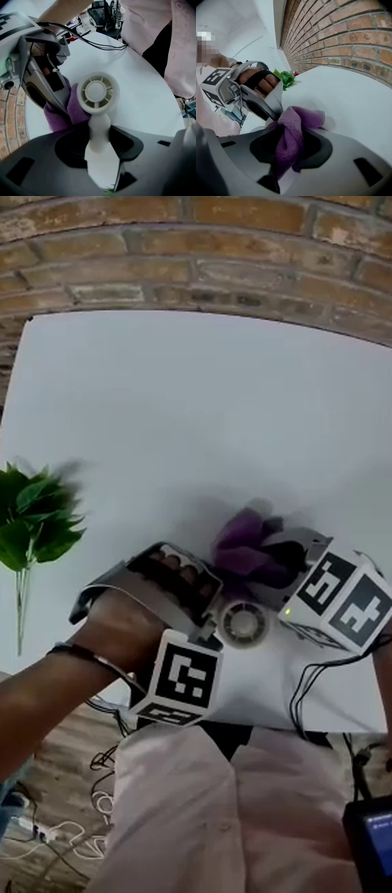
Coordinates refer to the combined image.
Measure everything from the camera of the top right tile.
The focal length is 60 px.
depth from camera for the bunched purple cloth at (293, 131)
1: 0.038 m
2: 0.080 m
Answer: 2
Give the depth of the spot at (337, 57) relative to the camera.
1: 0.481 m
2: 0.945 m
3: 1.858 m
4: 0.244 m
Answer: 4
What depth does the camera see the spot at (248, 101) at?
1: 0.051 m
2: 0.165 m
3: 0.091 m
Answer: 3
